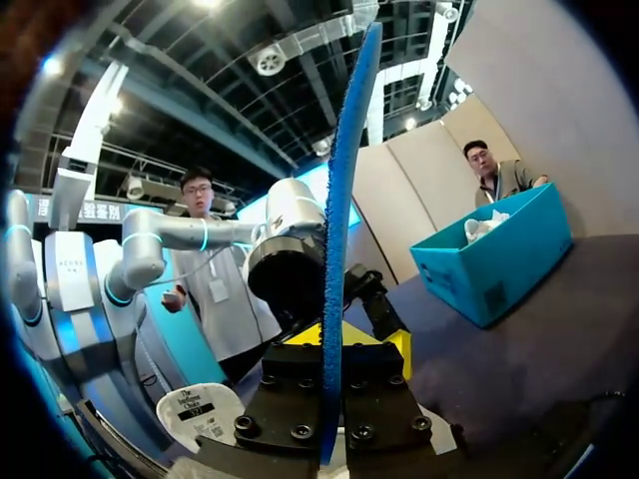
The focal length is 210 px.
Please report how much more distance separates the camera from the spot at x=400, y=137 than from the spot at x=359, y=273. -> ~6.0 feet.
I need to know if the spot at x=252, y=106 is closer than 20 feet to the camera. -> Yep.
Which sits closer to the camera, the spot at x=450, y=217 or the spot at x=297, y=79, in this frame? -> The spot at x=450, y=217.
What's the straight distance from the spot at x=493, y=328 over to the spot at x=359, y=273? -> ~0.8 feet.
Where along the depth axis is the spot at x=493, y=328, counting from the camera? -> ~0.8 feet.
How far back from the lens is the spot at x=445, y=159? -> ~6.4 feet.
For the log: distance between the spot at x=445, y=159 and the spot at x=450, y=217? -> ~2.1 feet.
